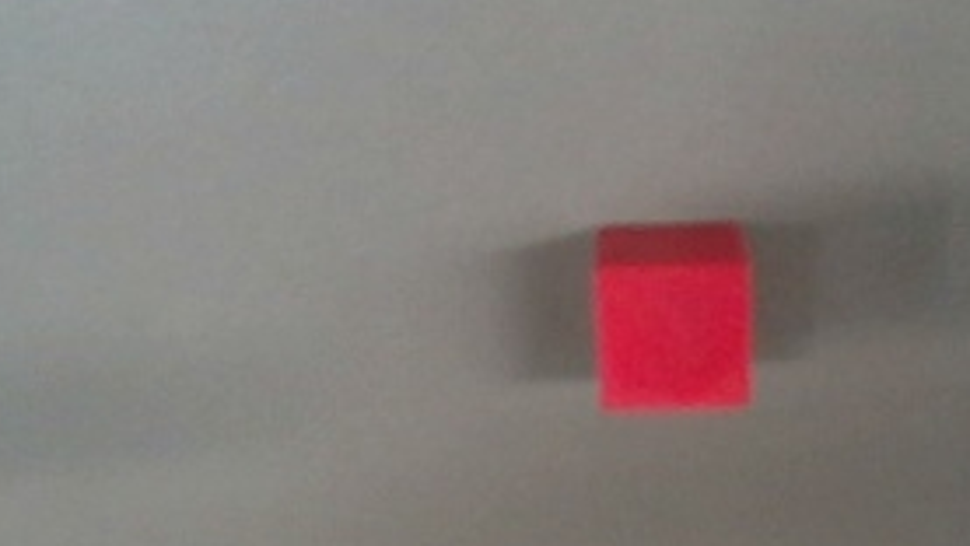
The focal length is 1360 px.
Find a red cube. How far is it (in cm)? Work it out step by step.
Pixel: (667, 278)
Opposite edges: (674, 225), (674, 407)
Apparent span = 407 − 225 = 182 px
Physical span ≈ 4.3 cm
Depth = focal length × physical span ÷ apparent span = 1360 × 4.3 ÷ 182 = 32.1 cm
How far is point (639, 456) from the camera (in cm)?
35.1
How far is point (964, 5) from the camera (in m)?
0.32
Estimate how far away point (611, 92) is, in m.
0.32
